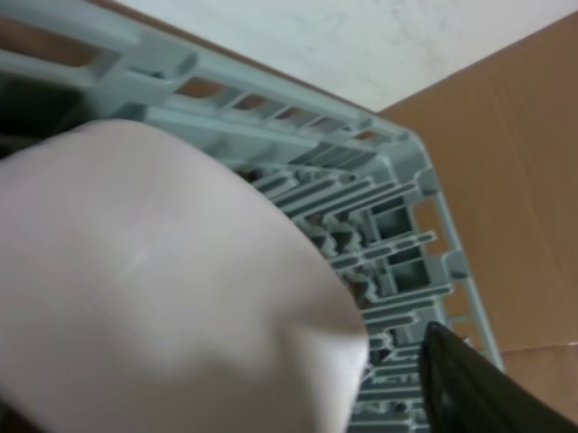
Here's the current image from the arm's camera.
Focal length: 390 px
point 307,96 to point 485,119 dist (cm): 40.5
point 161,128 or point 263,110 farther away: point 263,110
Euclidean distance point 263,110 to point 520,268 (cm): 45.9
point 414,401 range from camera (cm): 36.4
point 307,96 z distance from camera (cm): 25.4
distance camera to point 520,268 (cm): 52.7
